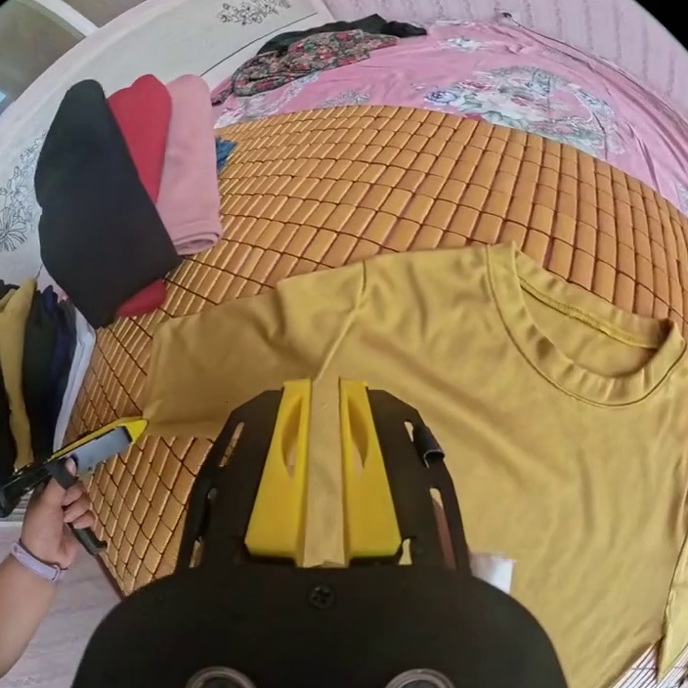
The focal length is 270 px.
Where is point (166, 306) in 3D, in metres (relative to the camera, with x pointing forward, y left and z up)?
(0.312, 0.230, 0.056)

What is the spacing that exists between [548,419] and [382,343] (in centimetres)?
13.8

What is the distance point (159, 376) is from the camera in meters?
0.27

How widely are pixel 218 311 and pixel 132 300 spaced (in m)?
0.13

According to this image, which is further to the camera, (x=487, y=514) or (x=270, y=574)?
(x=487, y=514)

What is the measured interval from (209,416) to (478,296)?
0.26 m

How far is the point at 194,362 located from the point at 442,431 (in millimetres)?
245

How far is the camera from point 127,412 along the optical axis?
0.27m

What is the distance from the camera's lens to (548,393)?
0.543 feet

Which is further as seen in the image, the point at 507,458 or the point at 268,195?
the point at 268,195

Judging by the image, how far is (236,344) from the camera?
0.825 ft

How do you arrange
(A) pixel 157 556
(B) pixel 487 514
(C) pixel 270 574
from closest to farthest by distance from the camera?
(C) pixel 270 574
(B) pixel 487 514
(A) pixel 157 556

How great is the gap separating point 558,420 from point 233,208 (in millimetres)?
422

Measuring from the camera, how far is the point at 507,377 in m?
0.18

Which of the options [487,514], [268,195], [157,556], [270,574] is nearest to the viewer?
[270,574]

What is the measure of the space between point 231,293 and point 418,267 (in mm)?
190

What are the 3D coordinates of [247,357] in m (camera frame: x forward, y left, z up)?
(0.242, 0.089, -0.011)

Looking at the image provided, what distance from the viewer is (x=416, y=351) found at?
0.20m

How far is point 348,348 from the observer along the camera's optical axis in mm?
218

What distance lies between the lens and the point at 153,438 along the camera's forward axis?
0.24m

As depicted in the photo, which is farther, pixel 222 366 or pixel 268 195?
pixel 268 195

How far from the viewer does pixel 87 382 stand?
336mm

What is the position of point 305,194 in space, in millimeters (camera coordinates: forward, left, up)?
(298, 42, 176)
